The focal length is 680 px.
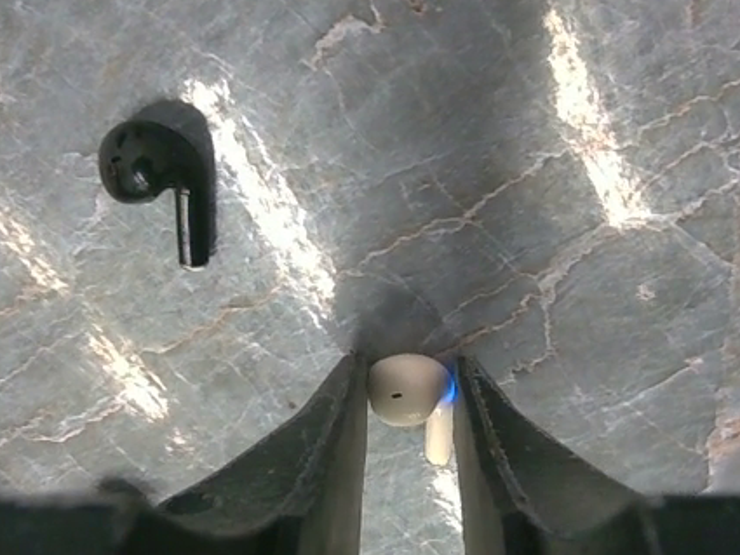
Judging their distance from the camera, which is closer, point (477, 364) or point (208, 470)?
point (477, 364)

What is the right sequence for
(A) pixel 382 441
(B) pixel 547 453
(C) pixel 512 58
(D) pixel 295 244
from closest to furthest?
(B) pixel 547 453 → (C) pixel 512 58 → (D) pixel 295 244 → (A) pixel 382 441

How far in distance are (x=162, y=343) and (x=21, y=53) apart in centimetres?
6.4

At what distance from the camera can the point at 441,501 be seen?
16.9 centimetres

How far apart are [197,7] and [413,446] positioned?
105 millimetres

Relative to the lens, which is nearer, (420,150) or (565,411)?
(420,150)

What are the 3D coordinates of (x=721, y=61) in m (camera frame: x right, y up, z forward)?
(0.062, 0.038, 0.116)

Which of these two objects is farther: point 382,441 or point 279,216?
point 382,441

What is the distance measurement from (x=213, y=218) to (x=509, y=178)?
6.0 cm

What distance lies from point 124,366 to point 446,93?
0.312ft

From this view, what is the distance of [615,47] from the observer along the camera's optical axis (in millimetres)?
117

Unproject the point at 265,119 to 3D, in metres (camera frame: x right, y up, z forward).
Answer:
(-0.019, 0.030, 0.130)

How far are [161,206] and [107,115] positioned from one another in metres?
0.02

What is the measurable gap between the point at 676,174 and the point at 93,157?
0.11m

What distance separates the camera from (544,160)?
0.417 feet

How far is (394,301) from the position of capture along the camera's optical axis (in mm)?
144

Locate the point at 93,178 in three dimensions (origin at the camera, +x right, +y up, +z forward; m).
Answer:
(-0.055, 0.020, 0.139)

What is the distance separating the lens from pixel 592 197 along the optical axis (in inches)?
5.09

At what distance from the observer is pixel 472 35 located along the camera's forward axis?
119 mm

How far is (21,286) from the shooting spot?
0.15m

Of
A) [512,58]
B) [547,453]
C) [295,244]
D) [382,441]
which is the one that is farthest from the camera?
[382,441]

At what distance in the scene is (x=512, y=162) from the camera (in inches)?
5.04

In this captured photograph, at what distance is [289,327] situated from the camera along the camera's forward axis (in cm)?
15.0
